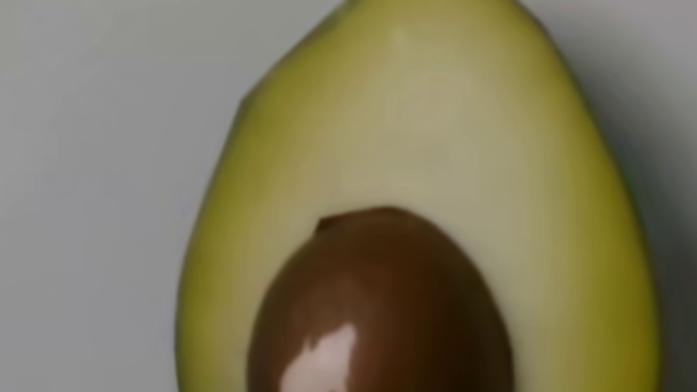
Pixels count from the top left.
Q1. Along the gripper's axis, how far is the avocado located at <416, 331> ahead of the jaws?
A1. About 1.5cm.

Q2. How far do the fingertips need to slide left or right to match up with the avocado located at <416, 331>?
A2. For the avocado located at <416, 331>: 0.3cm right.

